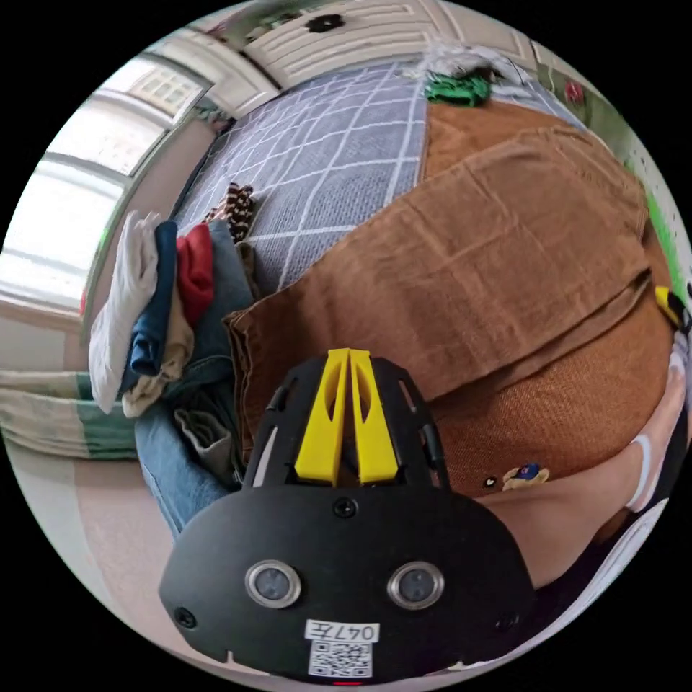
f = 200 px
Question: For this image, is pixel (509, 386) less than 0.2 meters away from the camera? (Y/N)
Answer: N.

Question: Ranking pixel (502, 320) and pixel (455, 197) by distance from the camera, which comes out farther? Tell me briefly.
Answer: Of pixel (502, 320) and pixel (455, 197), the more distant from the viewpoint is pixel (455, 197).

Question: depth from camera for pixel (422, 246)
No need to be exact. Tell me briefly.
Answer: Pixel (422, 246) has a depth from the camera of 0.33 meters.

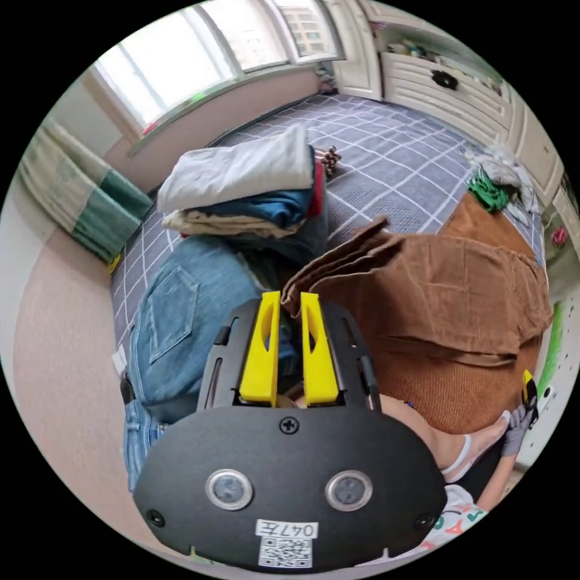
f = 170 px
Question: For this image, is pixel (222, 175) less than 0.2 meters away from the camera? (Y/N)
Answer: N.

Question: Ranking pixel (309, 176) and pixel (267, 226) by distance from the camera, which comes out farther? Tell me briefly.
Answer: Of pixel (309, 176) and pixel (267, 226), the more distant from the viewpoint is pixel (267, 226).

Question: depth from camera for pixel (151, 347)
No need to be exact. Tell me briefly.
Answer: Pixel (151, 347) has a depth from the camera of 0.32 meters.

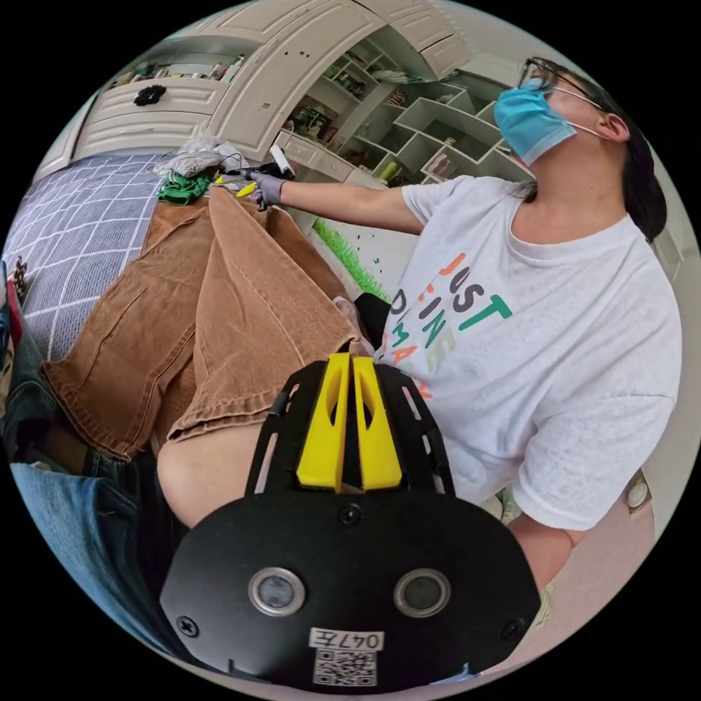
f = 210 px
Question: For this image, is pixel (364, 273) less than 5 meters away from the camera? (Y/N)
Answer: Y.

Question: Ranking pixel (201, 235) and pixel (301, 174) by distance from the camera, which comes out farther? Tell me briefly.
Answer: Of pixel (201, 235) and pixel (301, 174), the more distant from the viewpoint is pixel (301, 174).

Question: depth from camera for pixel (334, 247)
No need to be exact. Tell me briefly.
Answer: Pixel (334, 247) has a depth from the camera of 2.54 meters.

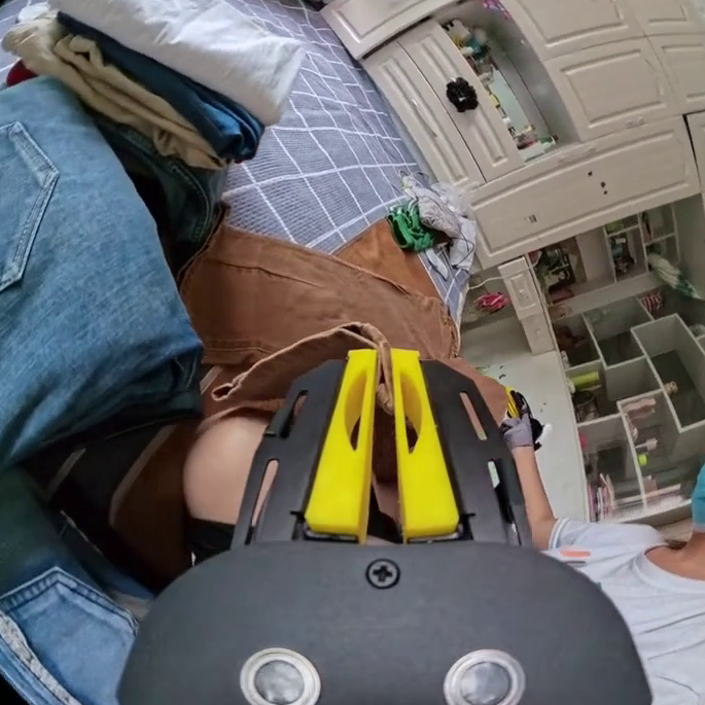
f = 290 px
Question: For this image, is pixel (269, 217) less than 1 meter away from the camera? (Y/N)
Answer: Y.

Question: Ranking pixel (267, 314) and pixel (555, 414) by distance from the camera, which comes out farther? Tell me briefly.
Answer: Of pixel (267, 314) and pixel (555, 414), the more distant from the viewpoint is pixel (555, 414).

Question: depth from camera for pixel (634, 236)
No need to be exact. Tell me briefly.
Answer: Pixel (634, 236) has a depth from the camera of 2.05 meters.

